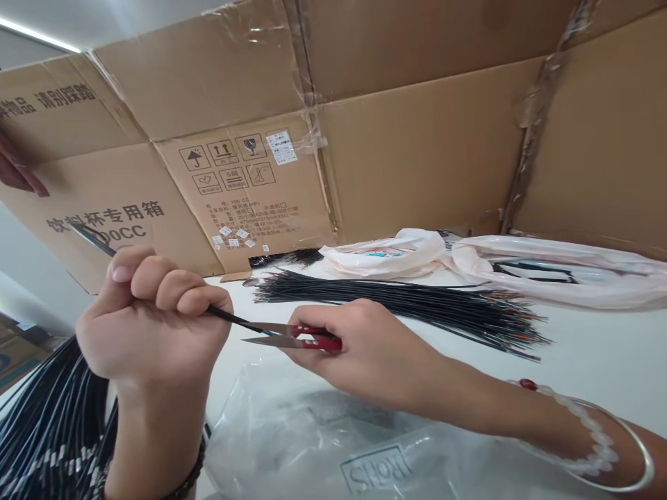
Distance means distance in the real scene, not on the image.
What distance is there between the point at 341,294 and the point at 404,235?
31.8 cm

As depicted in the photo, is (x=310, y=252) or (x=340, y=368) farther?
(x=310, y=252)

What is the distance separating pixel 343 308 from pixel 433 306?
35.7cm

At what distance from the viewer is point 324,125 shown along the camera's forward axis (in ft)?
1.640

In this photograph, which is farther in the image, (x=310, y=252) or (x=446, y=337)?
(x=310, y=252)

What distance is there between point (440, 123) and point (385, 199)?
23.6cm

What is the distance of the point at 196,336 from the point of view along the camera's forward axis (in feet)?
0.411

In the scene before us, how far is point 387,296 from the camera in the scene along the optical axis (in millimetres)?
464

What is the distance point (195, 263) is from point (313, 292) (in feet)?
1.389

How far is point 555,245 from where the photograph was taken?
54.1 centimetres

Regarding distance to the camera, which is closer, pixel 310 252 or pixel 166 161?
pixel 166 161

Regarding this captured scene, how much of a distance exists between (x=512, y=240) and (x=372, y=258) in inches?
13.10

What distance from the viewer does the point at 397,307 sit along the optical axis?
44.5 centimetres

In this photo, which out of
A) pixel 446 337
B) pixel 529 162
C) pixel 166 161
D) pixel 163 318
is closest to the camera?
pixel 163 318

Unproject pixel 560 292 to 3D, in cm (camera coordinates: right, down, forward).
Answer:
(38.5, 9.7, 44.1)

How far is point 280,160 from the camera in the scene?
517 mm

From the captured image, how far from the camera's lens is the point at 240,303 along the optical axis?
1.705 ft

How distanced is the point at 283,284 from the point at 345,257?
18.1cm

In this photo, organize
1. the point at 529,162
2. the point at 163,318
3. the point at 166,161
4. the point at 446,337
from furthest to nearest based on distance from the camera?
the point at 529,162 > the point at 166,161 > the point at 446,337 > the point at 163,318

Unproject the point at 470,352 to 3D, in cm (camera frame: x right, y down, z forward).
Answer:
(20.3, 20.6, 36.5)

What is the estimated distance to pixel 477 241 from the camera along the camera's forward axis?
1.979 ft

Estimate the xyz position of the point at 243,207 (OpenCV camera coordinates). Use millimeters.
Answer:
(-245, -154, 572)

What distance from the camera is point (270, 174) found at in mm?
532
